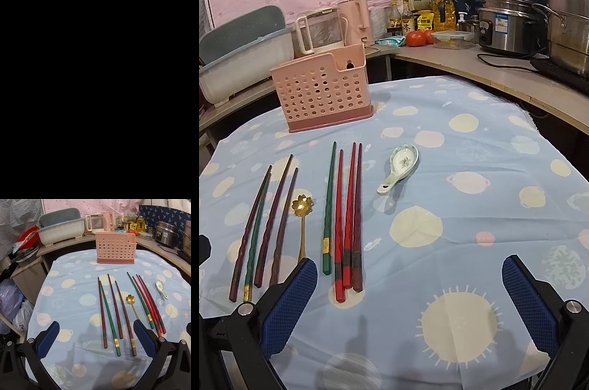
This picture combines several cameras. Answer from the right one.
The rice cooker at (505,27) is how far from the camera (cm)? 59.0 cm
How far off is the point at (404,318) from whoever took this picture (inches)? 6.5 in
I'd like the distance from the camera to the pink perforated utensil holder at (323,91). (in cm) 38.6 cm
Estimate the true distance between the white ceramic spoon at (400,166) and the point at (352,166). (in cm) 6.8 cm
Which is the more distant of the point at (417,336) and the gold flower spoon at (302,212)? The gold flower spoon at (302,212)
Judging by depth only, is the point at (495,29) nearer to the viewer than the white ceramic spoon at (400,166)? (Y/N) N
